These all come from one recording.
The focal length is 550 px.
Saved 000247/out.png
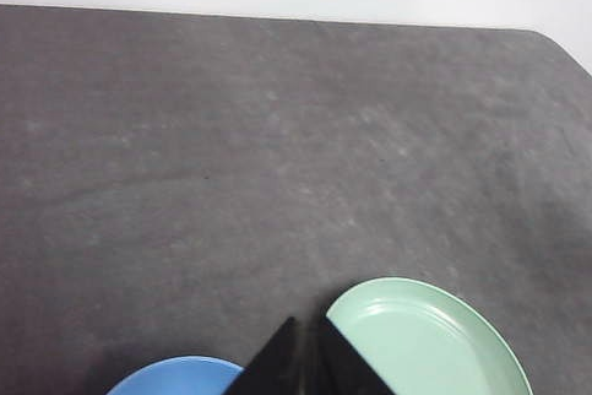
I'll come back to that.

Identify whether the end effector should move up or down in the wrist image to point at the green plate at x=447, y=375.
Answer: Down, in its own frame.
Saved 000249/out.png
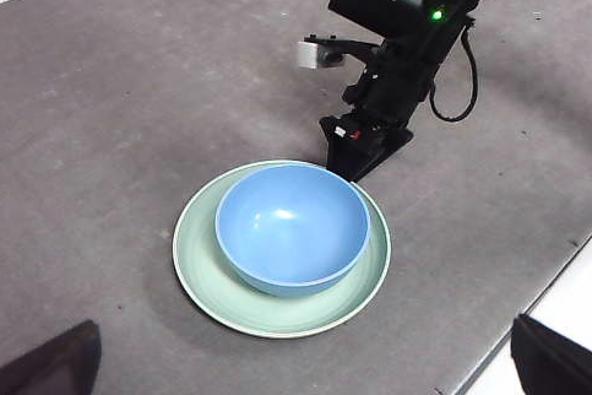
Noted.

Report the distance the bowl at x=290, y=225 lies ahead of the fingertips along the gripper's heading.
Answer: Still 39.8 centimetres.
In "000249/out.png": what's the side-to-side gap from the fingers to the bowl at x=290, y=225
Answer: That's 1.9 centimetres to the left.
